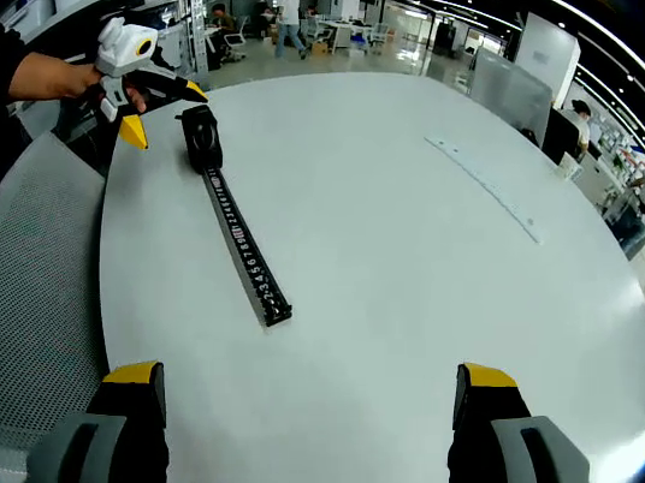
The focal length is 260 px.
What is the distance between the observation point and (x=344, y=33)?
3001 mm

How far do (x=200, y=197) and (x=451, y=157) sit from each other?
399mm

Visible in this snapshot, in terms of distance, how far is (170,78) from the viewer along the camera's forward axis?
269 mm

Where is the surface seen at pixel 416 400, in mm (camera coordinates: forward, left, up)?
(175, -81, -135)

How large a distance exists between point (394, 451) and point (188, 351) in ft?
0.633

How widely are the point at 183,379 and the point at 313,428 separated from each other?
114mm

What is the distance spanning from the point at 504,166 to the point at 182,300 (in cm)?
57.4

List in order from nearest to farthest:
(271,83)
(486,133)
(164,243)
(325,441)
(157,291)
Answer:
(325,441) → (157,291) → (164,243) → (486,133) → (271,83)

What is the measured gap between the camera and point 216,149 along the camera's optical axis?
0.312 m

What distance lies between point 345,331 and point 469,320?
0.130 meters

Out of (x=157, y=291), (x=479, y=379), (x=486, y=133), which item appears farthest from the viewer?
(x=486, y=133)

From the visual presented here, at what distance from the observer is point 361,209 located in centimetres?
29.3

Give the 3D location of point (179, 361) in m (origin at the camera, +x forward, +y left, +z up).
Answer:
(0.177, 0.121, -0.104)

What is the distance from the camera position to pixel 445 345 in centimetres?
20.4

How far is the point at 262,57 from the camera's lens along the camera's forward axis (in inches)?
116.13

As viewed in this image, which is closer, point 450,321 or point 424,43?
point 450,321

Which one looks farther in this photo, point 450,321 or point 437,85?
point 437,85

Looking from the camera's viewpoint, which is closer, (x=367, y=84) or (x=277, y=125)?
(x=277, y=125)

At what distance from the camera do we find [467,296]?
0.774ft

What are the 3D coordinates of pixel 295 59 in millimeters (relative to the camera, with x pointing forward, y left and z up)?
(2858, 344, 2523)

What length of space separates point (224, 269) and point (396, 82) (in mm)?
693

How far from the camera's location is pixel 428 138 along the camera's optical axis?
41.5 centimetres

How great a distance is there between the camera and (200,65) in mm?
921
